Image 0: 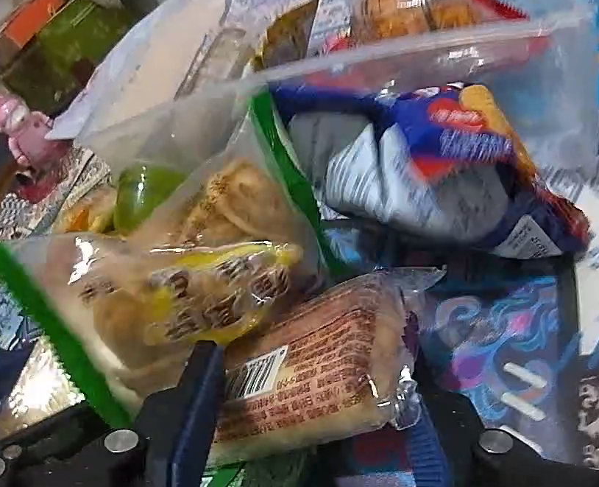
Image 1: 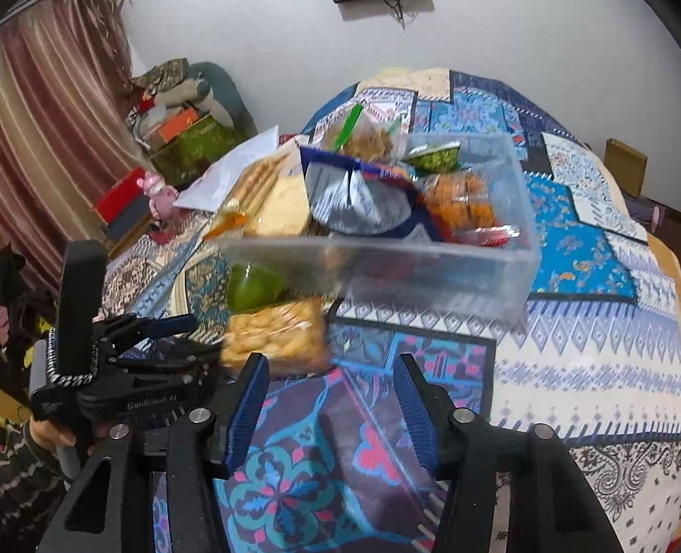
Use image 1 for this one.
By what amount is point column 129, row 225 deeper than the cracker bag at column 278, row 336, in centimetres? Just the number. 72.2
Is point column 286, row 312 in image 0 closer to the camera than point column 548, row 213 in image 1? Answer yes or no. yes
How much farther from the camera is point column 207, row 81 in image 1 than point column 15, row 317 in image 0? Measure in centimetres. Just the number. 89.9
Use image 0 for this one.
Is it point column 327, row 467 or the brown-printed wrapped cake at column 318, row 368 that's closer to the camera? brown-printed wrapped cake at column 318, row 368
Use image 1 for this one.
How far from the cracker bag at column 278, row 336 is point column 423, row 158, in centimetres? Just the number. 19.5
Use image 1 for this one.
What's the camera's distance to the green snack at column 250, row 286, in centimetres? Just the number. 22.9
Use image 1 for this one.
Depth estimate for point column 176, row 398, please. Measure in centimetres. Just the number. 14.1
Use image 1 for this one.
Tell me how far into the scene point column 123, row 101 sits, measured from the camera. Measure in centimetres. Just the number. 124.0
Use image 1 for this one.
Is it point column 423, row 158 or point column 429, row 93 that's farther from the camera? point column 429, row 93
